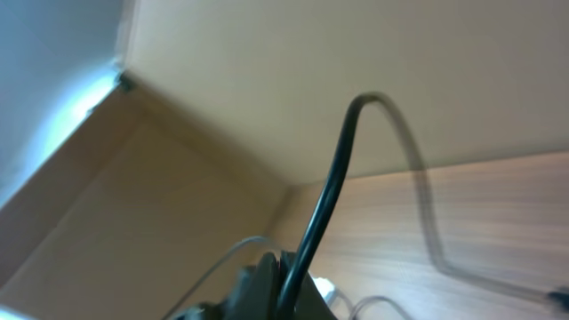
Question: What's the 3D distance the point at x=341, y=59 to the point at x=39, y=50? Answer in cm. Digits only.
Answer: 204.7

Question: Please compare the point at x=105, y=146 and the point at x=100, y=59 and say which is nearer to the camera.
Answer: point at x=105, y=146

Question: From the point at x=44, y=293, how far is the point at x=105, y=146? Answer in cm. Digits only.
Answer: 45.1

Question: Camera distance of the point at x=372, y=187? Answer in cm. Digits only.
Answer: 80.1

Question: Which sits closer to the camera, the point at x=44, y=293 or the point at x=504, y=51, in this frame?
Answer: point at x=504, y=51

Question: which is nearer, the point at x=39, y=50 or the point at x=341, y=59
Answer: point at x=341, y=59

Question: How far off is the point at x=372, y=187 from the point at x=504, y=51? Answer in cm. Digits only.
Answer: 46.8

